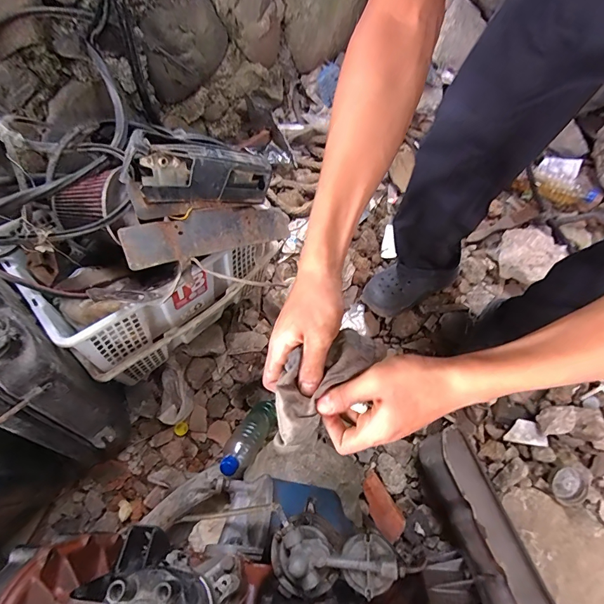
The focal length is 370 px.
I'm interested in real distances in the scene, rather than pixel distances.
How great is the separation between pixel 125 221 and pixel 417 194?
52.2 cm

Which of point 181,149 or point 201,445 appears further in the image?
point 201,445

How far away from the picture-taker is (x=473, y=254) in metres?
1.03

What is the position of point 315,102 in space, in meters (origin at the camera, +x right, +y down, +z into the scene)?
(0.042, -0.615, 1.134)

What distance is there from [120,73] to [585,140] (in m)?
1.23

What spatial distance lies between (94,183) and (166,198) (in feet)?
0.40

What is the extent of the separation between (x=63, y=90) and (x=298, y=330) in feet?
2.62

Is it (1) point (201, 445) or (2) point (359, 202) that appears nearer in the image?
(2) point (359, 202)

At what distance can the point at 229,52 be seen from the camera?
97.1 cm

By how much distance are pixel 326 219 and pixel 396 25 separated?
17.2cm

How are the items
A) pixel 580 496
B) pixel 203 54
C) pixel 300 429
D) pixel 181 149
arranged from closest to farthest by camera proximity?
pixel 300 429 → pixel 181 149 → pixel 580 496 → pixel 203 54

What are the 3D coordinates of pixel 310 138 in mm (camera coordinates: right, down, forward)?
(27, -521, 1172)

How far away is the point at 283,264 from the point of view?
3.376 feet

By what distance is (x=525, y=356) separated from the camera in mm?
282

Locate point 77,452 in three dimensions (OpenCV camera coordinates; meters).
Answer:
(-0.429, 0.286, 0.693)

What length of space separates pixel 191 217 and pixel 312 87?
72.7 centimetres

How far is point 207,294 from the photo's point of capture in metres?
0.80

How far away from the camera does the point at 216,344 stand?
3.037ft

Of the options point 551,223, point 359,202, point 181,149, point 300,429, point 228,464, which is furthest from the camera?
point 551,223

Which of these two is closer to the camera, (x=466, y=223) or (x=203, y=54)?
(x=466, y=223)

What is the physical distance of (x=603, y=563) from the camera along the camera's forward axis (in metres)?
0.75

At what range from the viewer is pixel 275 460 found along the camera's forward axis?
691 millimetres

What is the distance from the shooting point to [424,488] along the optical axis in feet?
2.61
